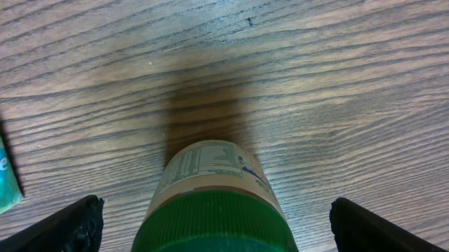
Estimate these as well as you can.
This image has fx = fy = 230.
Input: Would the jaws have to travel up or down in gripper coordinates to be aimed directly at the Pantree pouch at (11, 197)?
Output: Down.
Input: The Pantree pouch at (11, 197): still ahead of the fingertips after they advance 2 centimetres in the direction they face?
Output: Yes.
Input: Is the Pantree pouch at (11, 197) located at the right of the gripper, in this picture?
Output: No.
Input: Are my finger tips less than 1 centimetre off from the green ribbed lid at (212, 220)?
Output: No.
